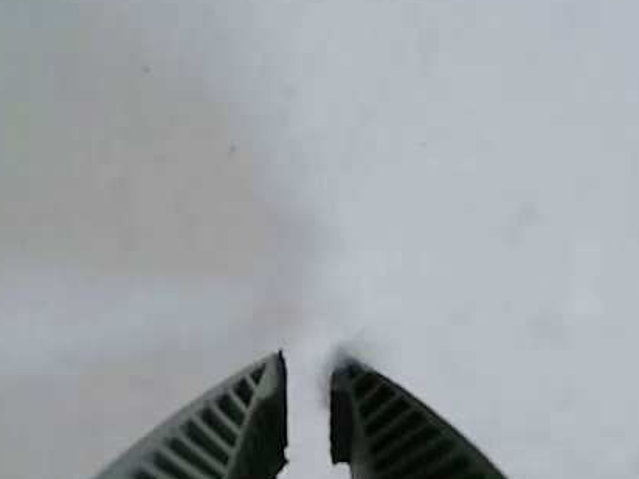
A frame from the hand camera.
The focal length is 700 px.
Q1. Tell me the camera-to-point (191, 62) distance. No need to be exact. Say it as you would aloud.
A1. Fourteen centimetres.

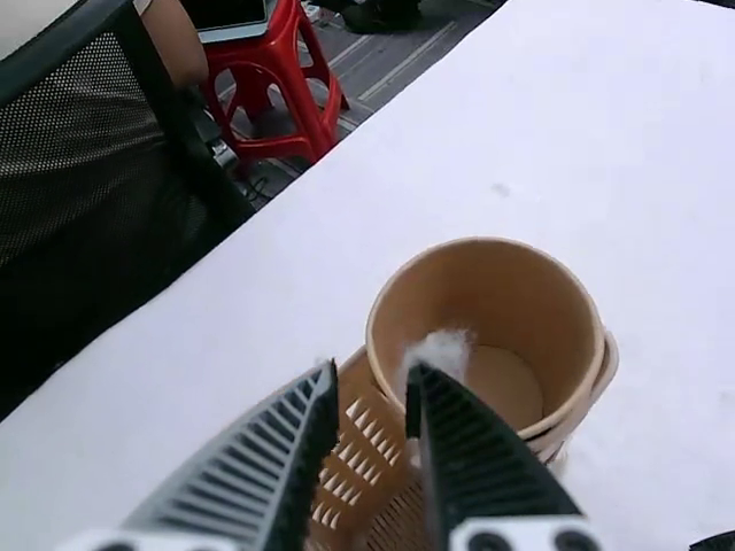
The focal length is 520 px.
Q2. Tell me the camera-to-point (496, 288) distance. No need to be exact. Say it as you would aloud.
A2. Twenty-two centimetres.

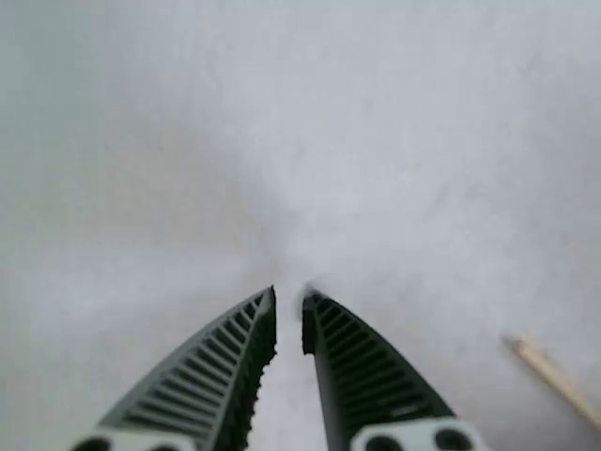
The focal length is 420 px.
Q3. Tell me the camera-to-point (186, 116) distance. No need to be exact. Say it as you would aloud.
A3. Fourteen centimetres.

